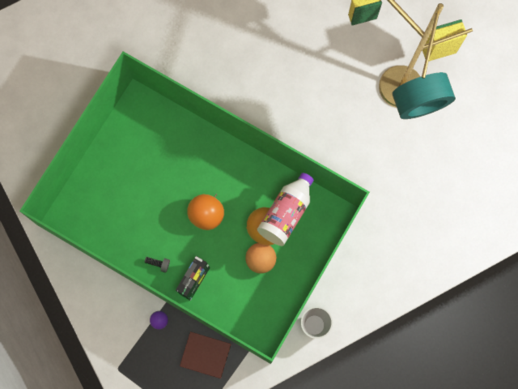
Looking through the camera, the spot at pixel (160, 233) is about 217 cm away.
In the comparison between the spot at pixel (38, 309) and the bolt at (159, 263), the closer to the camera is the bolt at (159, 263).
Seen from the camera, the bottle at (286, 211) lies at a depth of 201 cm.
The distance from the camera to the spot at pixel (329, 181) comes out to 211 cm.
Depth-wise, of the spot at pixel (25, 325) and the ball at (159, 320), the nearer is the ball at (159, 320).
